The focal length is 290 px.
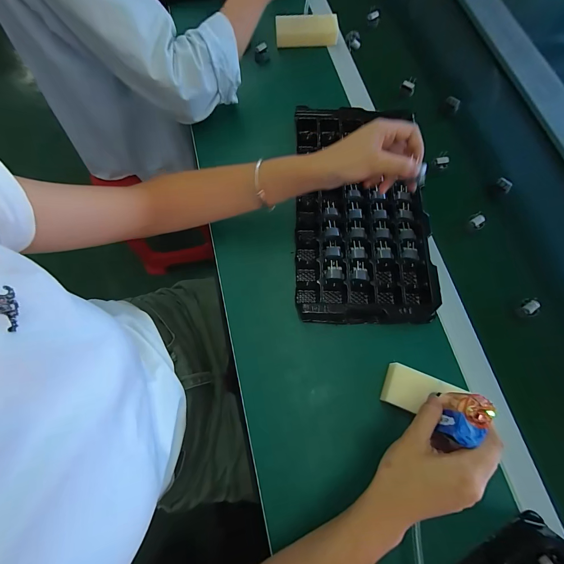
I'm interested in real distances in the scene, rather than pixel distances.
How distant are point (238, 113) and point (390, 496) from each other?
63.4 centimetres

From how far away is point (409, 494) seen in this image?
10.93 inches

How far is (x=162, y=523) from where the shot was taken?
2.696 ft

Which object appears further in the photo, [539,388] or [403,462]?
[539,388]

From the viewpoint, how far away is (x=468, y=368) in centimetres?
37.5

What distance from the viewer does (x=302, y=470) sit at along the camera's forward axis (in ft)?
1.142

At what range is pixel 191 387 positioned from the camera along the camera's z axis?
438 millimetres

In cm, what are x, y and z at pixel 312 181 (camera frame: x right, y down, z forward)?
(3.7, -12.1, 35.1)

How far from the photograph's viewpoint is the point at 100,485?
0.685 feet

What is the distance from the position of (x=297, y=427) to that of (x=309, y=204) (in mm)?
320

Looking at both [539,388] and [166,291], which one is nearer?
[166,291]

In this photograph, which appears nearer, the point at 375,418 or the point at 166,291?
the point at 375,418

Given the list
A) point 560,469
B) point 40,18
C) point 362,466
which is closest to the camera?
point 362,466

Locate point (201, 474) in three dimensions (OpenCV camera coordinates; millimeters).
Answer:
(-134, 320, 484)

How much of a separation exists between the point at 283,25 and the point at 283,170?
16.74 inches

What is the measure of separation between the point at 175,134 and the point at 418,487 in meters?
0.696

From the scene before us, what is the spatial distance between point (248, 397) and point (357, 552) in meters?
0.191

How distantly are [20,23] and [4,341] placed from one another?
0.540 meters

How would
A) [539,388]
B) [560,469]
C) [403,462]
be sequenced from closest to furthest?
[403,462] → [560,469] → [539,388]

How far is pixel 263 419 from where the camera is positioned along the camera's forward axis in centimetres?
37.6

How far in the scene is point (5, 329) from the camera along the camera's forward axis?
18.5 cm

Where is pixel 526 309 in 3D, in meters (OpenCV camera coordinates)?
(0.349, 0.040, 0.415)

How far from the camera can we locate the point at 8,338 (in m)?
0.185
